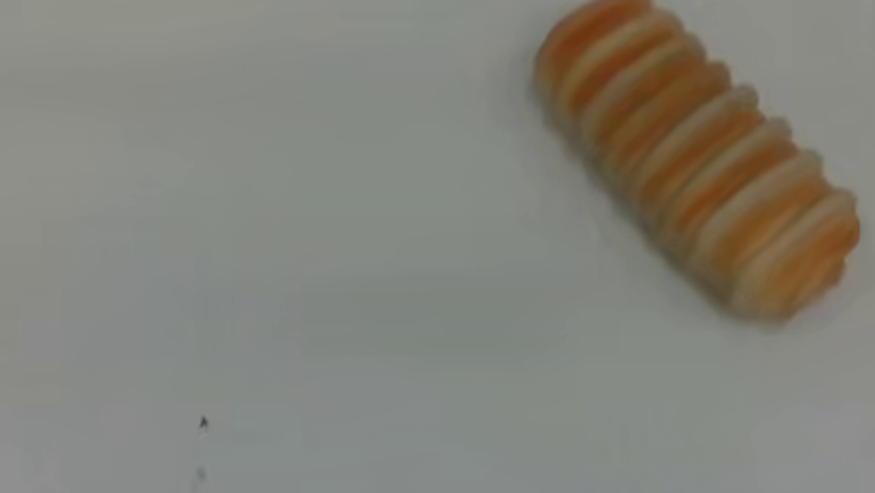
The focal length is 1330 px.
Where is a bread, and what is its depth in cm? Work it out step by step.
Location: (699, 153)
Edge pixels: (558, 22), (826, 290)
Size in pixels = √((826 − 558)² + (290 − 22)²) = 379 px
Physical size ≈ 14.5 cm
Distance from the camera = focal length × physical size / size in pixels = 1330 × 14.5 / 379 = 50.9 cm
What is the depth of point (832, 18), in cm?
55.7
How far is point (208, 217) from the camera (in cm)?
51.8
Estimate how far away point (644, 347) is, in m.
0.50
